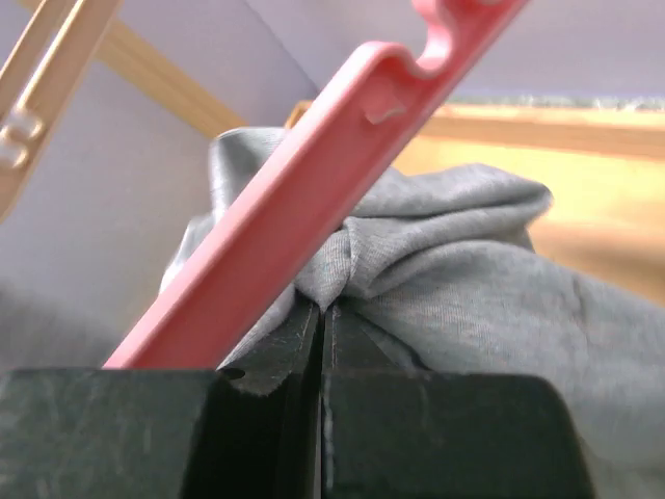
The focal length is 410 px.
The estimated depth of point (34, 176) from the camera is 48.8 centimetres.
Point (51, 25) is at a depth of 34.9 centimetres.
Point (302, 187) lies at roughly 9.1 centimetres from the camera.
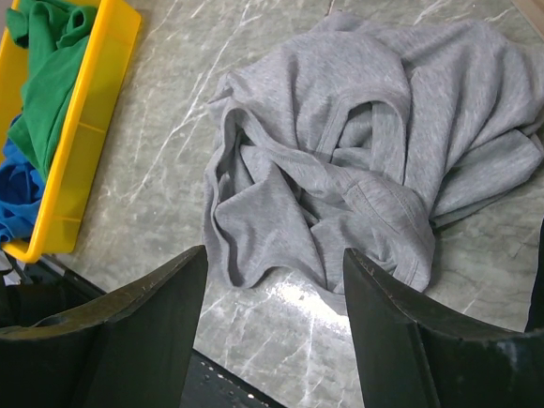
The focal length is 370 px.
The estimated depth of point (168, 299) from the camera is 10.3 centimetres.
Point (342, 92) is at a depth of 28.5 centimetres.
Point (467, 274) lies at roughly 27.1 centimetres from the camera.
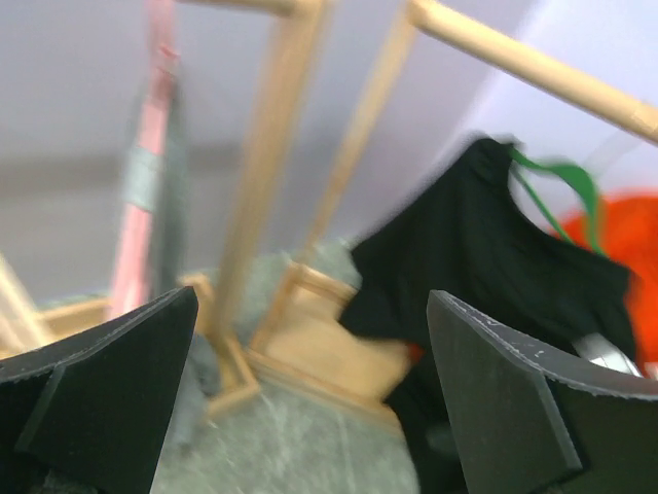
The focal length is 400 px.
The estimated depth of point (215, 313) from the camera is 62.4 centimetres.
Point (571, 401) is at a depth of 6.2 centimetres.
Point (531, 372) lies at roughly 7.5 centimetres from the camera.
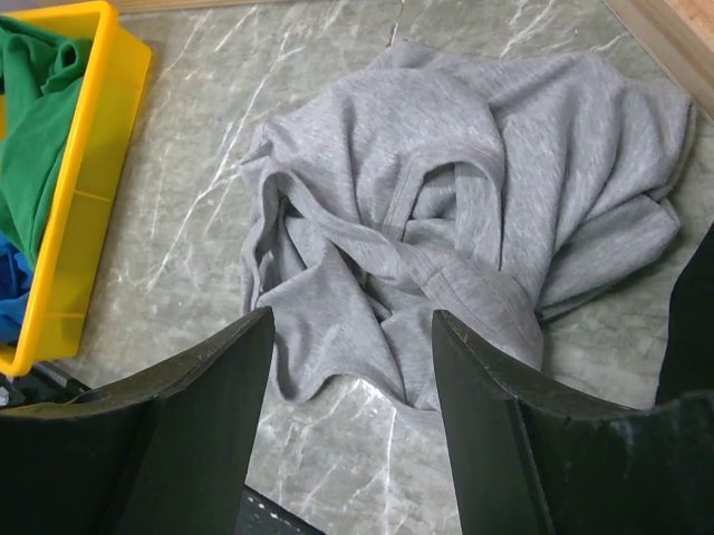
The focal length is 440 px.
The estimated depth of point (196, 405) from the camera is 8.3 centimetres.
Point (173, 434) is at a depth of 7.4 centimetres.
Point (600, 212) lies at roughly 22.5 centimetres from the camera.
